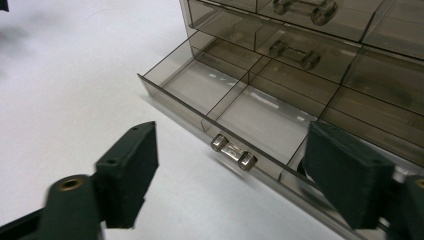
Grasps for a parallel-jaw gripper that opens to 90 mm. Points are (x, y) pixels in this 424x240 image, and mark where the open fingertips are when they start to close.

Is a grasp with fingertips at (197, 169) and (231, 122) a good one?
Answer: Yes

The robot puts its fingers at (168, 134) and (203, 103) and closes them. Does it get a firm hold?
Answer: Yes

